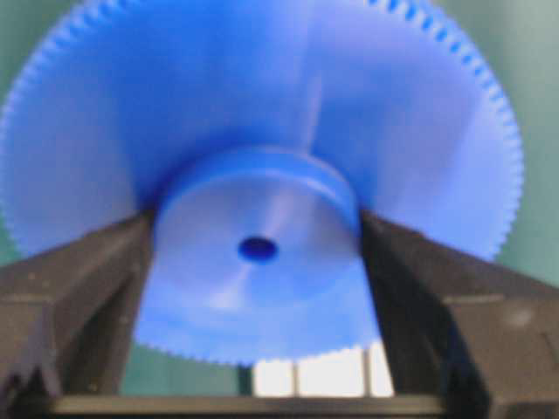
The 3D distance between the raised central hub seen at [255, 253] and pixel [512, 358] comes to 92 millimeters.
Measured from the camera, the raised central hub seen at [255, 253] is 169 millimeters away.
The depth offset of pixel [337, 227] relative to pixel [501, 291] is 58 millimeters.
Measured from the camera, pixel [523, 318] is 92 millimeters away.
Measured from the camera, the farther of pixel [308, 273] and pixel [512, 358] is pixel [308, 273].
